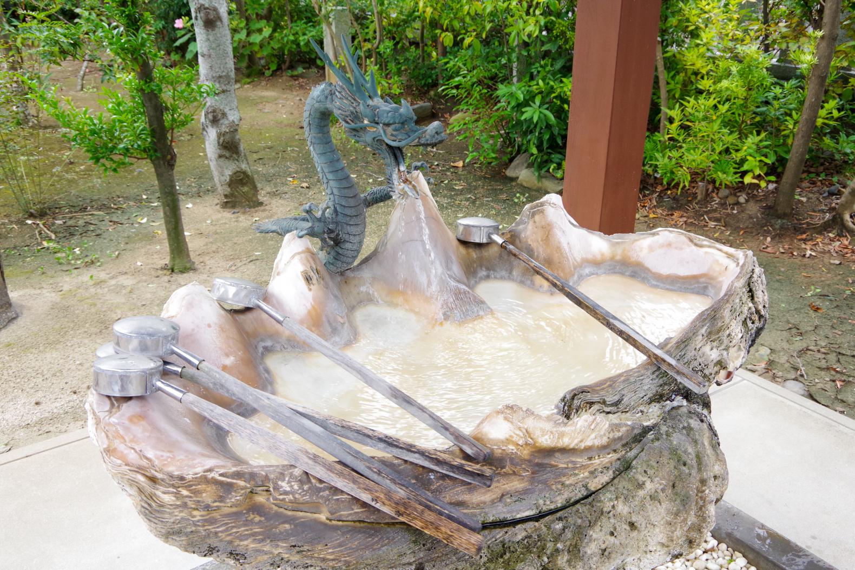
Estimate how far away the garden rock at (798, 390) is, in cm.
290.4
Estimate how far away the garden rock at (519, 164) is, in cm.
580.1
